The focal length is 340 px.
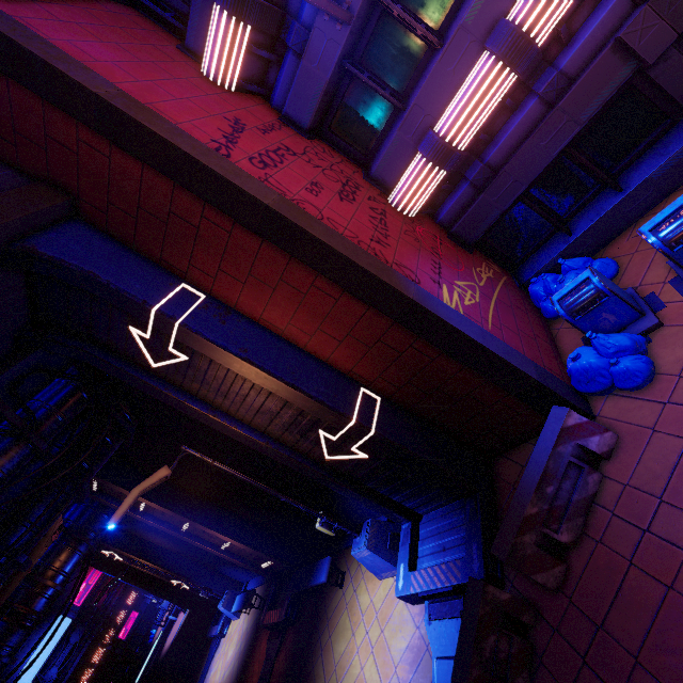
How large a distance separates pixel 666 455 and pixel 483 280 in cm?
444

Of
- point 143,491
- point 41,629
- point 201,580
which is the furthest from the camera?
point 41,629

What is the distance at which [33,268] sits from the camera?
531 cm

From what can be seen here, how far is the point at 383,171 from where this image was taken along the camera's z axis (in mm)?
7852

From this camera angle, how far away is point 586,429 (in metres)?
5.25

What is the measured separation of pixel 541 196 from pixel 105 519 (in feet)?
62.8

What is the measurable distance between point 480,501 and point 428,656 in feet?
9.49

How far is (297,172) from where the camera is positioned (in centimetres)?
633

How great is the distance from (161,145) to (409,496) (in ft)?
26.0

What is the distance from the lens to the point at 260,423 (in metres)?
7.25

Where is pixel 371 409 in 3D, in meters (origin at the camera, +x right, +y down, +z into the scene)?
(0.58, 1.30, 6.55)

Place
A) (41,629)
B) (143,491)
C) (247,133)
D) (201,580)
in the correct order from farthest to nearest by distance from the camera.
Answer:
(41,629) → (201,580) → (143,491) → (247,133)

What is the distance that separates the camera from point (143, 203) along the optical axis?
543cm

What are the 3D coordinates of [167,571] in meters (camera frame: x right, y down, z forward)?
(-8.79, 11.59, 17.20)

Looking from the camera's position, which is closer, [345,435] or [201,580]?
[345,435]

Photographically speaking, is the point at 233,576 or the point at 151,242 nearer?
the point at 151,242

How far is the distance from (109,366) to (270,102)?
6.79 m

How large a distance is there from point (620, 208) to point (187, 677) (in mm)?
28097

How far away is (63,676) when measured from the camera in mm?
25875

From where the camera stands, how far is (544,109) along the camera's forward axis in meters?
6.75

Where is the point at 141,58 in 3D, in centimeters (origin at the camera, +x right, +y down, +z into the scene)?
(-354, -501, 604)

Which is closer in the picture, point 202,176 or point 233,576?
point 202,176

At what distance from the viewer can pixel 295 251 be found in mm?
5121
